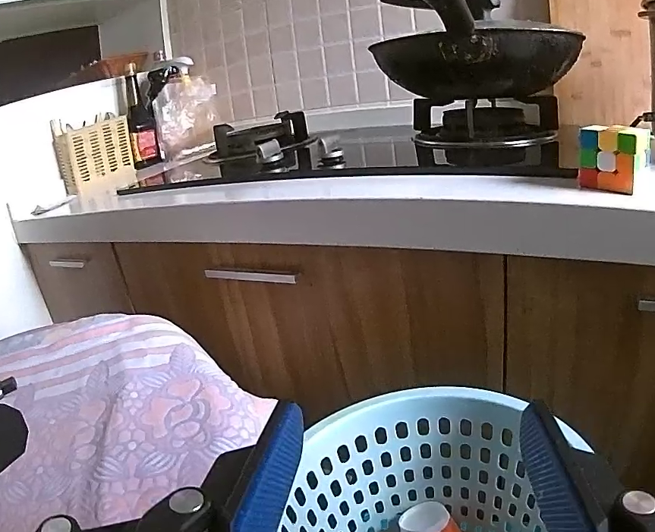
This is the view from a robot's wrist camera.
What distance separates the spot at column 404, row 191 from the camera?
Roughly 0.438 m from the viewpoint.

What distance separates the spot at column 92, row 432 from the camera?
Roughly 0.360 m from the viewpoint.

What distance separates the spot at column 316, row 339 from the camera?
Roughly 0.570 m from the viewpoint.

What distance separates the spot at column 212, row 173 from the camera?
Roughly 0.703 m from the viewpoint.

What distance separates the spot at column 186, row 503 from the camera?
Roughly 0.075 m from the viewpoint.

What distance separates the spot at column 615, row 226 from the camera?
Roughly 0.330 m from the viewpoint.

